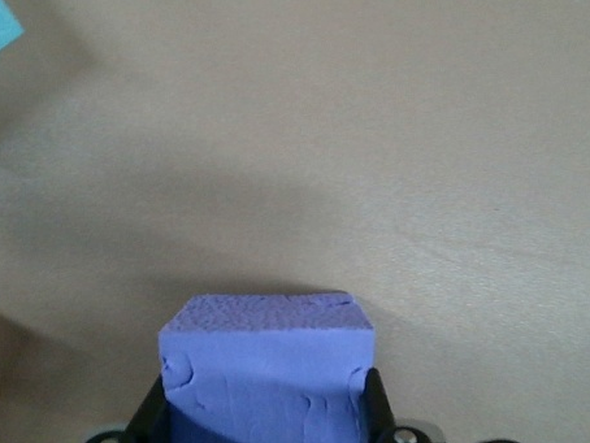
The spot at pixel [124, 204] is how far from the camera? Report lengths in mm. 196 mm
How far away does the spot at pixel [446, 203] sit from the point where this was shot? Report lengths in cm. 19.9 cm
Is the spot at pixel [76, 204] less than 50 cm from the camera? yes
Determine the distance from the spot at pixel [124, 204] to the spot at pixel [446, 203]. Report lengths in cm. 12.6 cm
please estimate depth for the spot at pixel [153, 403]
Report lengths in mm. 137 mm
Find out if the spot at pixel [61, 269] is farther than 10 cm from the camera yes
